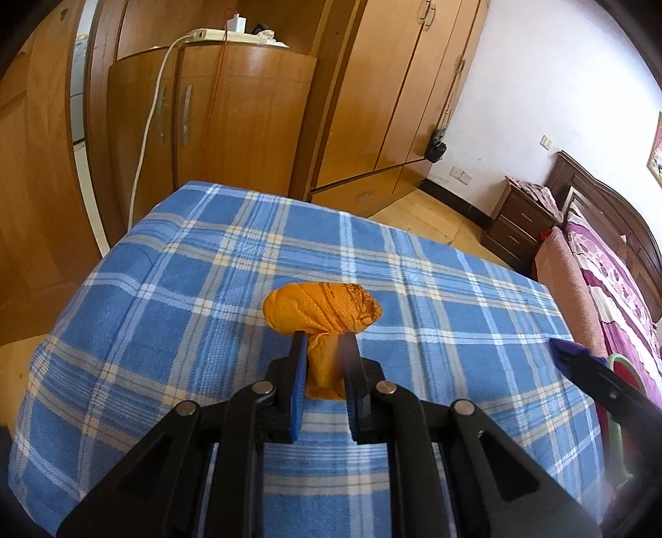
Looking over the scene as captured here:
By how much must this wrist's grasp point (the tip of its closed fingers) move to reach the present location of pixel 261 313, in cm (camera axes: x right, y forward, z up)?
(-4.4, 3.4, 0.9)

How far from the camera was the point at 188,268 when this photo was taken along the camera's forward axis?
172mm

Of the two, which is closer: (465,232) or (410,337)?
(410,337)

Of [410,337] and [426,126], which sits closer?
[410,337]

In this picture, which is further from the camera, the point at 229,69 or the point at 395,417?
the point at 229,69

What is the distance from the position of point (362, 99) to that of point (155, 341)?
0.79 meters

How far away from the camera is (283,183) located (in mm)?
737

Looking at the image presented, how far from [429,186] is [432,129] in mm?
700

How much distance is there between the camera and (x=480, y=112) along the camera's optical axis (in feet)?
4.63

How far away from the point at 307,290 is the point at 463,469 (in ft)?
0.35

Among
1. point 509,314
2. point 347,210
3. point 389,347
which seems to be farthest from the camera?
point 347,210

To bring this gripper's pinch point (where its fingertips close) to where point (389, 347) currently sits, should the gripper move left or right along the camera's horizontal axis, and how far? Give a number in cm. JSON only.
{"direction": "right", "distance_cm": 4.3}

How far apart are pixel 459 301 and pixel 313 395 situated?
182 mm

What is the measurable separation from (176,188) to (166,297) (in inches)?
21.35

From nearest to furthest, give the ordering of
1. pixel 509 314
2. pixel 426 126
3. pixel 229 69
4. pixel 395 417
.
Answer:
pixel 395 417
pixel 509 314
pixel 229 69
pixel 426 126

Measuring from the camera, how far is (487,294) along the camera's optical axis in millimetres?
248

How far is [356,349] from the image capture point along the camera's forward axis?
103 millimetres

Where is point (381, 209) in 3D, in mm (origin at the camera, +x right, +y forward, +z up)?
(326, 1487, 392)

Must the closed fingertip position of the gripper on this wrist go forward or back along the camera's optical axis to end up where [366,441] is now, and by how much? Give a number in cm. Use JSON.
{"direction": "back", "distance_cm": 6.5}

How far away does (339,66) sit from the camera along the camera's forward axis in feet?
1.62

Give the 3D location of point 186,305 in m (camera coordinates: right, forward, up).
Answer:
(-0.094, 0.151, -0.021)

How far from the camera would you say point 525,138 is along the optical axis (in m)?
1.28

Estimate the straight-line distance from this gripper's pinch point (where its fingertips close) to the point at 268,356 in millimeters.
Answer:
40

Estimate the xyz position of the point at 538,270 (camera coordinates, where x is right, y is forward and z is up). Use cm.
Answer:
(132.2, 119.1, 2.0)

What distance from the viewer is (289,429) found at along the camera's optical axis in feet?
0.21

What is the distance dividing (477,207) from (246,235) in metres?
2.14

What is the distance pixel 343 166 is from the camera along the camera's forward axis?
0.81m
